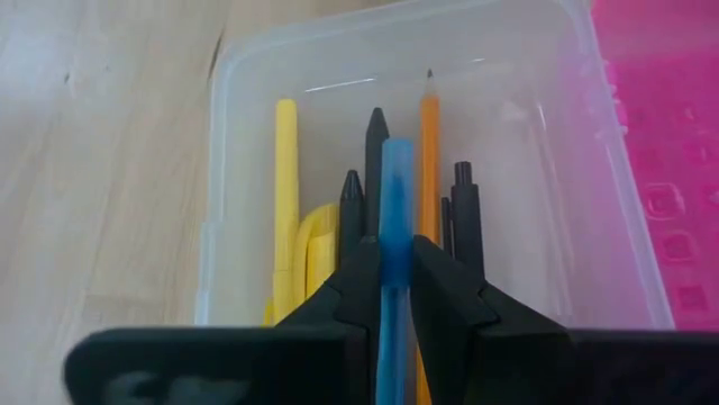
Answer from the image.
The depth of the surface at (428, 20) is 17.2cm.
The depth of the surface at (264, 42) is 18.4cm.
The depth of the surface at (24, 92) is 20.1cm.
